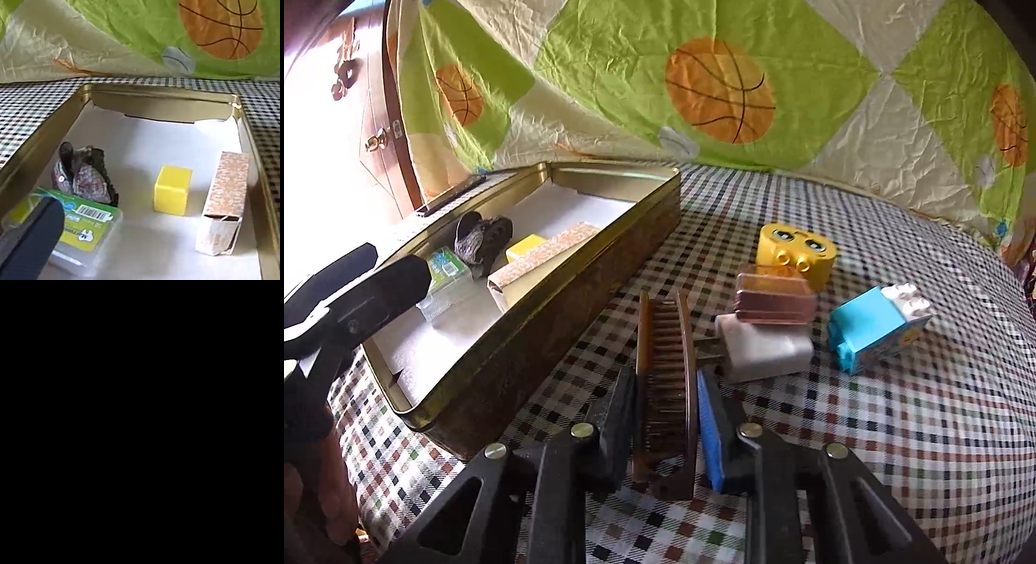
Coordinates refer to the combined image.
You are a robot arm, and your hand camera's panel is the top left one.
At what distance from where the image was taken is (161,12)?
416 millimetres

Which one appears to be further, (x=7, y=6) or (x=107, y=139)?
(x=7, y=6)

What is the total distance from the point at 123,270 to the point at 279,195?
6.38 inches

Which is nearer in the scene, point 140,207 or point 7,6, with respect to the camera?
point 140,207

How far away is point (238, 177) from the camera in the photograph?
191mm

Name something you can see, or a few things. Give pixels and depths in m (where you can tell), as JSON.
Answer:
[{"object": "clear plastic case", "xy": [86, 232]}, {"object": "gold tin tray", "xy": [265, 173]}, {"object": "patterned carton", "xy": [224, 203], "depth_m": 0.169}, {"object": "dark crumpled wrapper", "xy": [84, 171], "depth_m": 0.218}, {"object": "yellow cube", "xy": [172, 189], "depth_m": 0.207}]

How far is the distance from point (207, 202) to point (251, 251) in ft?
0.18

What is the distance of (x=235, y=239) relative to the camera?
0.17 meters

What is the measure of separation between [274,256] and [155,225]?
9.6 cm

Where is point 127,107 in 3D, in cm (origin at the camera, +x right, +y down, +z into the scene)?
(-1.7, -4.2, 35.6)

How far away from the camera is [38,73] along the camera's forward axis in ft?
1.60

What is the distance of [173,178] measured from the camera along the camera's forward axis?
216 mm

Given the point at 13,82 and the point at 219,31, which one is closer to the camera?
the point at 219,31

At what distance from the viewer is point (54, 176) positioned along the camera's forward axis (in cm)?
22.1

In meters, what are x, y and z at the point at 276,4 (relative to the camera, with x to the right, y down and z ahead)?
(0.234, -0.237, 0.397)

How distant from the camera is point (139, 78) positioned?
506 mm

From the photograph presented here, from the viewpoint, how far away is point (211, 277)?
16.6 cm

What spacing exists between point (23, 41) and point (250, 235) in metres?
0.47
